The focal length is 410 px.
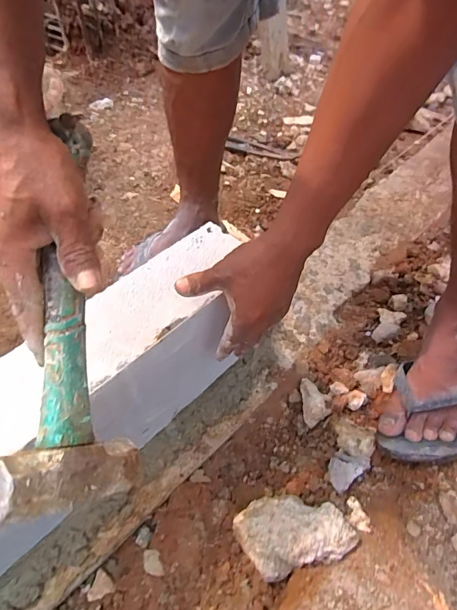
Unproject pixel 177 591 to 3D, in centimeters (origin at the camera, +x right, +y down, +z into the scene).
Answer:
(-5.9, 33.3, 47.1)

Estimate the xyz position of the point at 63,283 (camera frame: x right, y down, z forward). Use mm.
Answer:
(-116, -15, 292)

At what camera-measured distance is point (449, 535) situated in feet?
1.374

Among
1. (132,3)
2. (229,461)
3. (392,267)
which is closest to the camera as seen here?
(229,461)

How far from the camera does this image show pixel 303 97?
1268 mm

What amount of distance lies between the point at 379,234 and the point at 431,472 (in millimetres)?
523

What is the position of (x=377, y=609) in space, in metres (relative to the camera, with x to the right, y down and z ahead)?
(0.135, 0.275, 0.362)

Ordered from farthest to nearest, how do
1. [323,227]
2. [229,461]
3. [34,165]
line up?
[229,461], [323,227], [34,165]

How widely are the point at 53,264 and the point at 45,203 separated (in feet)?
0.147

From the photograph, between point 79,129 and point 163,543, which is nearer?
point 79,129

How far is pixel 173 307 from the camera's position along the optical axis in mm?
448

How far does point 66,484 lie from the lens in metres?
0.251

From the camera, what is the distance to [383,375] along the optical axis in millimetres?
599

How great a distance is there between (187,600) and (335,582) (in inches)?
7.25

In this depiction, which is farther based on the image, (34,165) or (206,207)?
(206,207)

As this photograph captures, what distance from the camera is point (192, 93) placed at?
549mm

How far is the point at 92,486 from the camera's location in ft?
0.874

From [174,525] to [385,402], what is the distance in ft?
1.076

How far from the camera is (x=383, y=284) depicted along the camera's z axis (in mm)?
769

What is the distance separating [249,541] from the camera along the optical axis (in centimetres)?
43.5

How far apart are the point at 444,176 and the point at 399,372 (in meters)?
0.656

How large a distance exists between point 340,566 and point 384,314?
433mm

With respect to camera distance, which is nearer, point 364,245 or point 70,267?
point 70,267
